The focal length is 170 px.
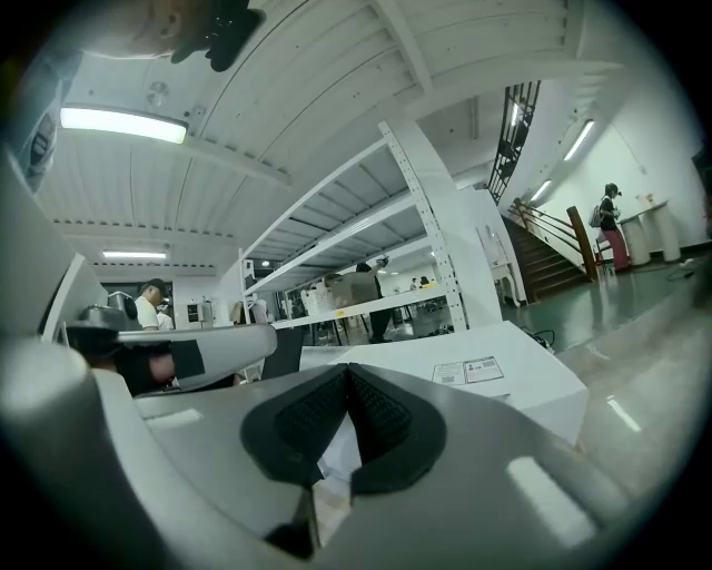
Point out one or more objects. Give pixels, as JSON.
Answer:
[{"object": "ceiling tube", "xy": [121, 124]}]

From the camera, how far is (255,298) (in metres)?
4.76

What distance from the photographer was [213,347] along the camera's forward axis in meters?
0.08

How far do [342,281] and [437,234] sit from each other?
763 mm

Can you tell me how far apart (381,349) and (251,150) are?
2245 millimetres

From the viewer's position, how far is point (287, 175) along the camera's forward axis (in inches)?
75.83

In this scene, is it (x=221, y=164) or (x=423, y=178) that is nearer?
(x=423, y=178)

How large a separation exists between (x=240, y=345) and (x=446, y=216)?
121.6cm

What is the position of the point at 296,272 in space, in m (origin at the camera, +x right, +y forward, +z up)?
(-0.485, 1.379, 0.088)

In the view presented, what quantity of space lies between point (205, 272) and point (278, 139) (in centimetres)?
410.8

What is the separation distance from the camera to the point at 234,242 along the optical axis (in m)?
3.03

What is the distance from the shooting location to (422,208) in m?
0.68

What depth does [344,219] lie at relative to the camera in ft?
5.11

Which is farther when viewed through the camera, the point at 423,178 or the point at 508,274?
the point at 508,274

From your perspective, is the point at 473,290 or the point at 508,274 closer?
the point at 473,290

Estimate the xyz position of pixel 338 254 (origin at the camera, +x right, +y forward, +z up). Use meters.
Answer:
(-0.114, 1.265, 0.215)

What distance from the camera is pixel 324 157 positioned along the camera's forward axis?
173.0 centimetres

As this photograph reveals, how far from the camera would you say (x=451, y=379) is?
0.18m
